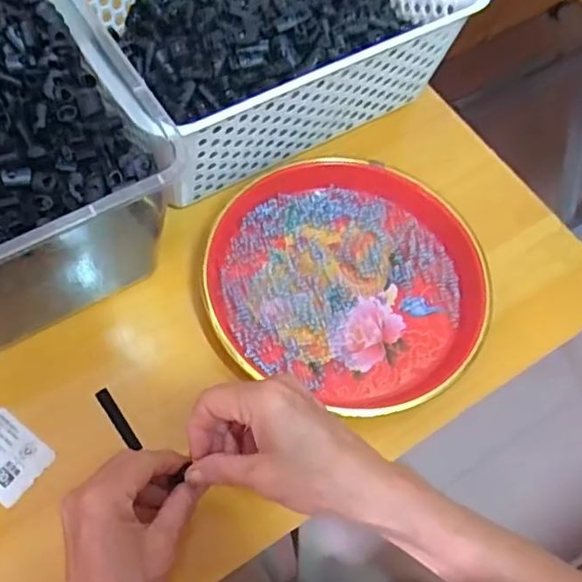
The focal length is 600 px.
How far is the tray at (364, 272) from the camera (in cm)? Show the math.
Edges: (201, 286), (490, 286)
True size ≈ 23.0 cm
Size in pixels = 490 − 201 = 289 px
Depth = focal length × true size ÷ size in pixels = 600 × 23.0 ÷ 289 = 47.8 cm
